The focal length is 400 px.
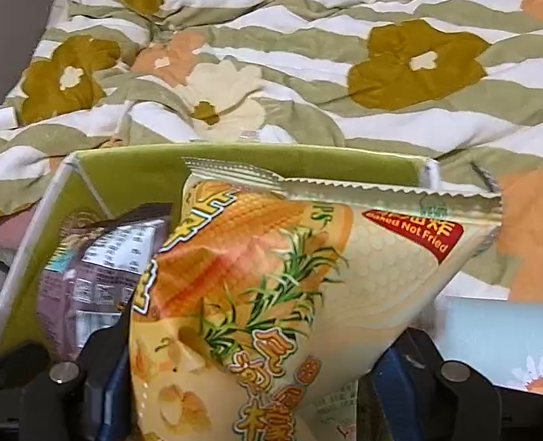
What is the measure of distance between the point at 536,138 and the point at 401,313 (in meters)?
0.551

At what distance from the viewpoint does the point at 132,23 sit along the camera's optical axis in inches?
35.21

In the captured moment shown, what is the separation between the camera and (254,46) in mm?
762

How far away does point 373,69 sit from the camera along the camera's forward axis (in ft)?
2.123

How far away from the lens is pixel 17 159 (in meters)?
0.678

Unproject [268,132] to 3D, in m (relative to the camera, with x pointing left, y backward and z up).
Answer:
(0.004, -0.622, 0.138)

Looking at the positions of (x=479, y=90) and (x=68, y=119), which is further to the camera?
(x=68, y=119)

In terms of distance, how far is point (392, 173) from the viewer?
0.637ft

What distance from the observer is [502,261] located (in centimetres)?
43.1

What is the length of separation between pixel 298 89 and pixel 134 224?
51.9cm

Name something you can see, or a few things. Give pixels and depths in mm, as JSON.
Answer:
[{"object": "pale yellow corn-print chip bag", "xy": [290, 319], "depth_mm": 86}]

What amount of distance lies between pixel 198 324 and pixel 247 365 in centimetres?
1.4

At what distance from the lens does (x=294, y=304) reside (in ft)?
0.281

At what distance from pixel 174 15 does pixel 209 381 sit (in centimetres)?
98.7

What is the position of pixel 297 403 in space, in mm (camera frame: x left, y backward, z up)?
(-6, -87, -43)

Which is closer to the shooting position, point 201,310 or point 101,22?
point 201,310

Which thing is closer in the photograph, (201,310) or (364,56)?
(201,310)

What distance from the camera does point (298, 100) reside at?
64.9 centimetres
